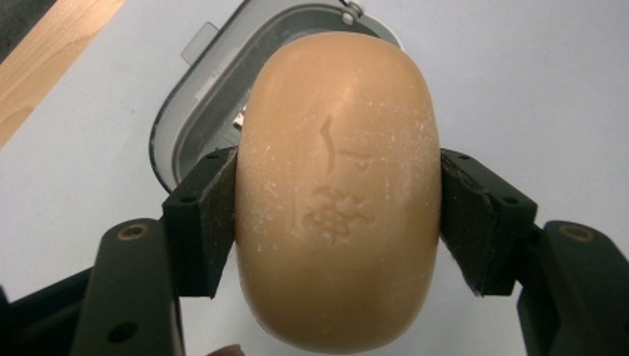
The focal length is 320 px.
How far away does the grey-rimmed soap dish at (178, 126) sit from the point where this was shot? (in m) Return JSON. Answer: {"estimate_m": 0.156}
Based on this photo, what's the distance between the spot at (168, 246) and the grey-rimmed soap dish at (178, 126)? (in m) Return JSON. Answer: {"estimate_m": 0.101}
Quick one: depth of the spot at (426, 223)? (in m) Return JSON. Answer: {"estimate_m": 0.085}
